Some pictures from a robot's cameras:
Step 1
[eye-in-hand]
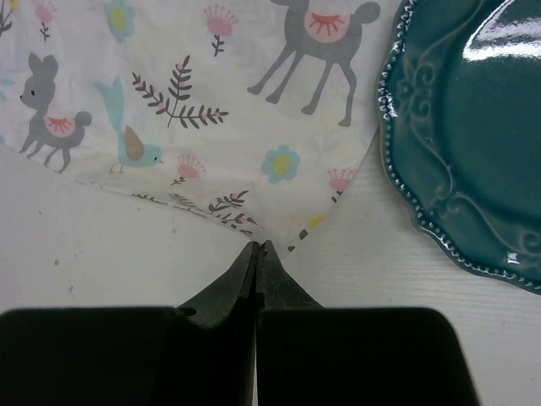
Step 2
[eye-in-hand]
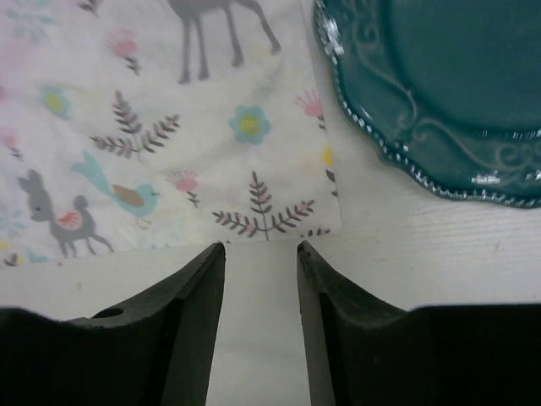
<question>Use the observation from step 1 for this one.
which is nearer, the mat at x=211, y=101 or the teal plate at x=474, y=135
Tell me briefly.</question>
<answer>The teal plate sits closer.</answer>
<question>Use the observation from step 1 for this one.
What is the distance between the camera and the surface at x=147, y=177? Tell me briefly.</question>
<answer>Roughly 25.2 cm.</answer>
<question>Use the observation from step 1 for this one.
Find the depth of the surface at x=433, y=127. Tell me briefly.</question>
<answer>It's about 19.1 cm away.</answer>
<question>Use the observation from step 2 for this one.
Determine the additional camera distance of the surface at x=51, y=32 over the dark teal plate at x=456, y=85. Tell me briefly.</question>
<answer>Estimated 5.3 cm.</answer>
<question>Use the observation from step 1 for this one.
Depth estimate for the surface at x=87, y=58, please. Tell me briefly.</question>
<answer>The surface at x=87, y=58 sits about 24.7 cm away.</answer>
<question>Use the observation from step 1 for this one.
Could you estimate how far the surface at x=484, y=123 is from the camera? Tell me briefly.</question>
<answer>The surface at x=484, y=123 sits about 18.9 cm away.</answer>
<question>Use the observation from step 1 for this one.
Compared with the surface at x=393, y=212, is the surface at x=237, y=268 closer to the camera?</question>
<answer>yes</answer>
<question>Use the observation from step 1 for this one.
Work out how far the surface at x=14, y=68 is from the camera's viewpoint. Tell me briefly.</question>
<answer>Somewhere near 26.5 cm.</answer>
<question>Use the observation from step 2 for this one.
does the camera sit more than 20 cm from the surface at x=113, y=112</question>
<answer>yes</answer>
